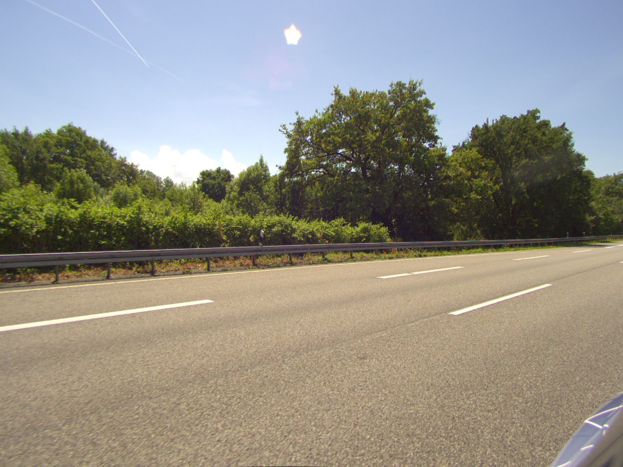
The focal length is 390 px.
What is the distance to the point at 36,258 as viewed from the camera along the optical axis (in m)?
9.51

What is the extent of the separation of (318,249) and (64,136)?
7439 centimetres

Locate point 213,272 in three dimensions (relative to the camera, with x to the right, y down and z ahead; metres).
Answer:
(-3.13, 1.20, 12.14)

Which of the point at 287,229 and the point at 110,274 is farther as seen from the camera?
the point at 287,229

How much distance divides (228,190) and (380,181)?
16.1 meters

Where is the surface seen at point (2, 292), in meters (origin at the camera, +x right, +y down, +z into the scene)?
(-6.76, 1.25, 8.07)

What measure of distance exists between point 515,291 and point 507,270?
210 inches

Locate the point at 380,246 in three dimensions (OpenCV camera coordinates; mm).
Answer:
(3463, 617, 19891)

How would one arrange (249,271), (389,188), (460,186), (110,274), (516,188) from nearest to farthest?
1. (110,274)
2. (249,271)
3. (389,188)
4. (460,186)
5. (516,188)

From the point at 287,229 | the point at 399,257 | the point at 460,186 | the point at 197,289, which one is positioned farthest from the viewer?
the point at 460,186

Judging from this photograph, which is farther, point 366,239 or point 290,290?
point 366,239

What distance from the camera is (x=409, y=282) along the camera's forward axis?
424 inches

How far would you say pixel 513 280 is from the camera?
11.5m

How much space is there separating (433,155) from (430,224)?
19.0 ft

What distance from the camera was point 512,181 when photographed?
4995 centimetres

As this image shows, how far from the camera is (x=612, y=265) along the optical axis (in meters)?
16.3

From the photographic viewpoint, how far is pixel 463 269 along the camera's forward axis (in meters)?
14.1

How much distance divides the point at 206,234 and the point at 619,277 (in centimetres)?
1430

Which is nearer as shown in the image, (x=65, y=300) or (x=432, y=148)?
(x=65, y=300)

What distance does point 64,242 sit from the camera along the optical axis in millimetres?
11905

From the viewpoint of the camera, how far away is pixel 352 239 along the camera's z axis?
22.5 meters

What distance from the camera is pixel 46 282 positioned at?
31.3 ft

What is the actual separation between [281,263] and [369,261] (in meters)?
4.26
